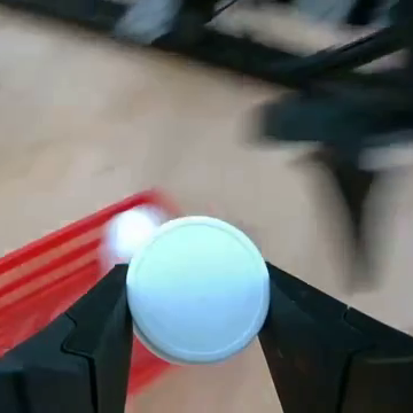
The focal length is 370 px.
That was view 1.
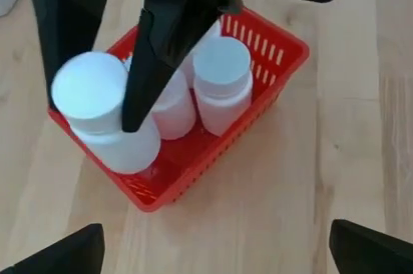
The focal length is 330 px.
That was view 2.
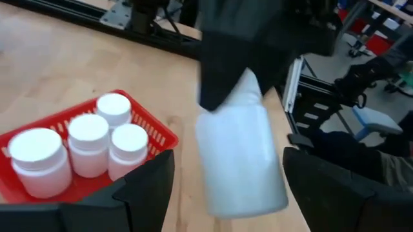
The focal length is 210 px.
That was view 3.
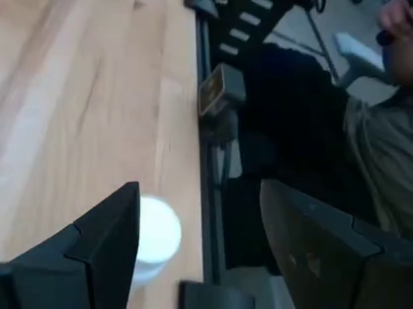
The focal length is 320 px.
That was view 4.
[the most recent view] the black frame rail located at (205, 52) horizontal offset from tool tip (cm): 4 to the right
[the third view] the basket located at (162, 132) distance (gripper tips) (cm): 16
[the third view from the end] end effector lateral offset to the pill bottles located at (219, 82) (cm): 1 to the right
